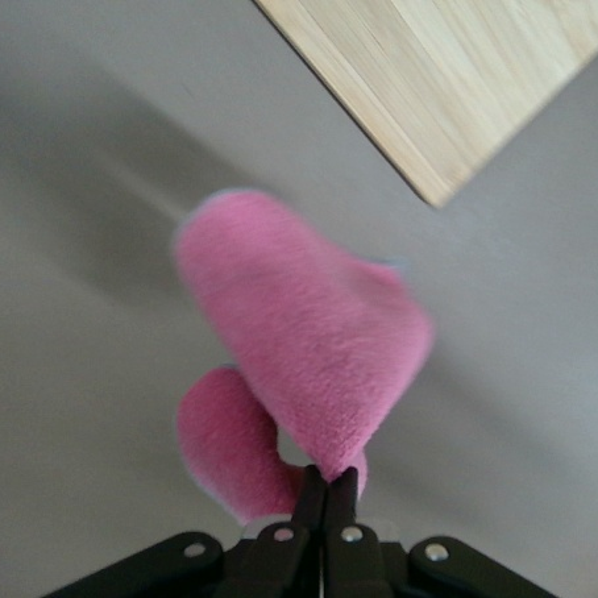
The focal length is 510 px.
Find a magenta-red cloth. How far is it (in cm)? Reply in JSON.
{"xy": [322, 326], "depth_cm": 15.7}
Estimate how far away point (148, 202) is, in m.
0.36
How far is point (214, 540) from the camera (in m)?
0.12
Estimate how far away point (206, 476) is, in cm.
16.9
